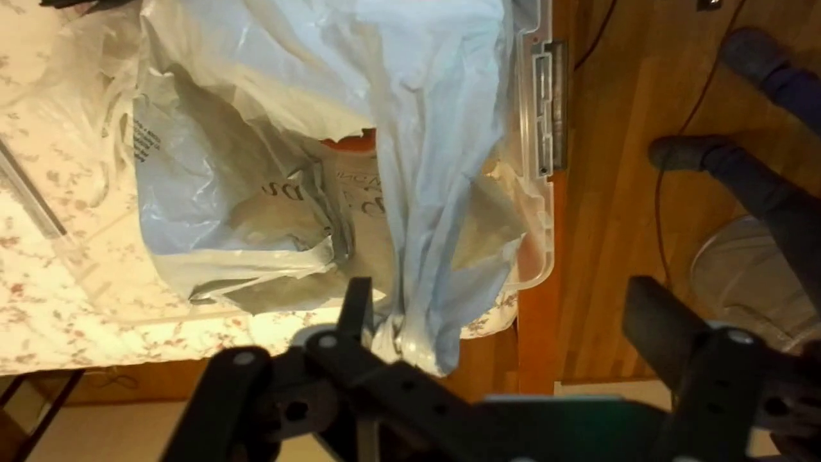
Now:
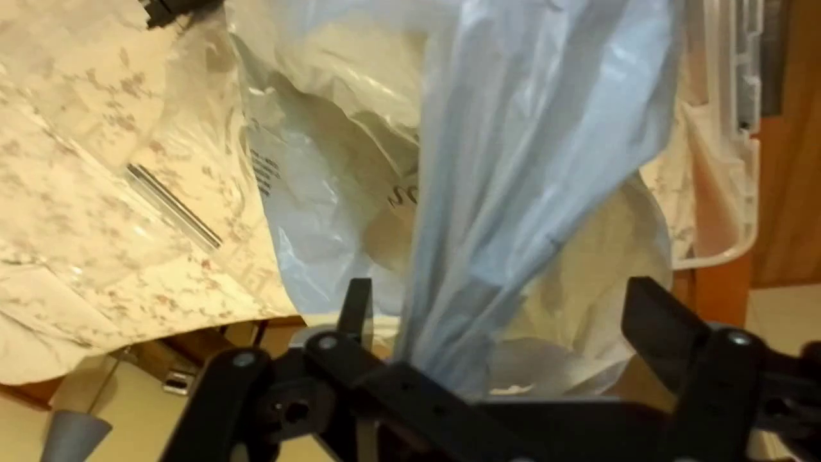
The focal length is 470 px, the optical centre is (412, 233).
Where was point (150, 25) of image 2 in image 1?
[43, 5]
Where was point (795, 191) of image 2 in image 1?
[593, 294]
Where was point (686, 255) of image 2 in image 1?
[504, 280]
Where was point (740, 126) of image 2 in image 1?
[541, 170]
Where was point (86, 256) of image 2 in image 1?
out of view
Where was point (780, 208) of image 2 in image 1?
[584, 307]
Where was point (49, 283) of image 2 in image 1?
out of view
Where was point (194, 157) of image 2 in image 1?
[61, 134]
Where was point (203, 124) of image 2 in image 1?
[83, 102]
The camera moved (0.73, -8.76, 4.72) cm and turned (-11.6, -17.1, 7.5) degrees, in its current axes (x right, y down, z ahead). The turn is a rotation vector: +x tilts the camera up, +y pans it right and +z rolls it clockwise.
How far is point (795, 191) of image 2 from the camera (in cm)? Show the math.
Same point in image 1: (593, 294)
Lens distortion: small
Without the rotation = (593, 294) rotated by (11.6, 17.1, -7.5) degrees = (782, 161)
Shift in y = 161 - 191 = -30 px
Pixels from centre = 161 - 233 = -72 px
Depth = (focal length · move down - pixels from centre · move ahead) / shift = (470 · (-8.76) - (-72) · 4.72) / (-30) = (-4117.2 - (-339.84)) / (-30) = -3777.36 / (-30) = 125.9 cm
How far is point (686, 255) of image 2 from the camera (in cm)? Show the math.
Same point in image 1: (504, 280)
Lens distortion: small
Without the rotation = (504, 280) rotated by (11.6, 17.1, -7.5) degrees = (664, 160)
Shift in y = 160 - 255 = -95 px
Pixels from centre = 160 - 233 = -73 px
Depth = (focal length · move down - pixels from centre · move ahead) / shift = (470 · (-8.76) - (-73) · 4.72) / (-95) = (-4117.2 - (-344.56)) / (-95) = -3772.64 / (-95) = 39.7 cm
